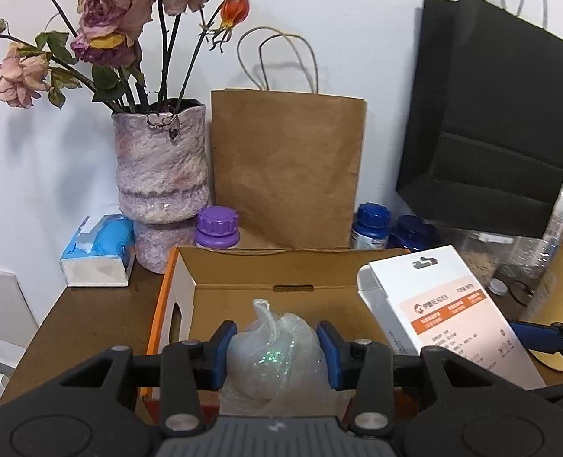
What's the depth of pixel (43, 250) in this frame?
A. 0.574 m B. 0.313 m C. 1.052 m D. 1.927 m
A. 0.574 m
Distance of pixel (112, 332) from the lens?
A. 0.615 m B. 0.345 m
B. 0.345 m
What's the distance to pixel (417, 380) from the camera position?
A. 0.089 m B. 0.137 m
A. 0.089 m
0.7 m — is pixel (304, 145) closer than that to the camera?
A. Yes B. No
A. Yes
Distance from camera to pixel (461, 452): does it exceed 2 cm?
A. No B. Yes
B. Yes
